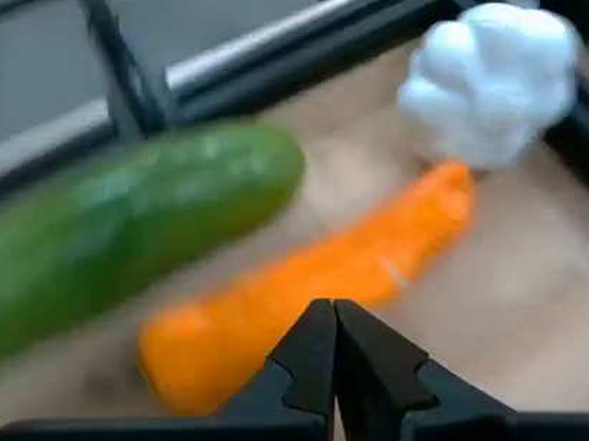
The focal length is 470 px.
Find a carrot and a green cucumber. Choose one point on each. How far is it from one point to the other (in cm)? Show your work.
Carrot: at (208, 339), depth: about 12.7 cm
Green cucumber: at (74, 247), depth: about 14.0 cm
Gap in the image plane: about 5.0 cm
Depth gap = 14.0 - 12.7 = 1.3 cm
Total distance = sqrt(gap in the image plane^2 + depth gap^2) = sqrt(5.0^2 + 1.3^2) = 5.2 cm
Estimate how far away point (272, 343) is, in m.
0.13
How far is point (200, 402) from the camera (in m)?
0.13
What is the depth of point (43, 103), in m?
1.26
